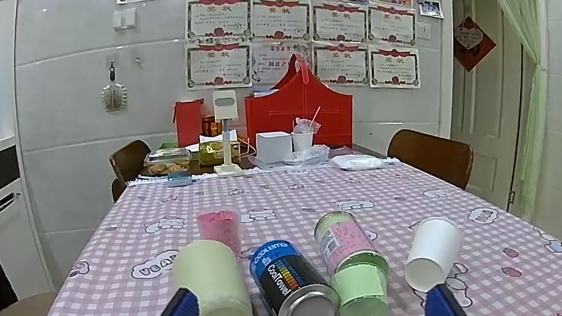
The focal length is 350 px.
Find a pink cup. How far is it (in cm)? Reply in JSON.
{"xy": [215, 225], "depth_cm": 45.7}
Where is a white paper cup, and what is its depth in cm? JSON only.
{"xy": [436, 238], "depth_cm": 41.7}
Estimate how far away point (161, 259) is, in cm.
48.3
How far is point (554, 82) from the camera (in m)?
1.834
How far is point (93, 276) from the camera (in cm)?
41.6
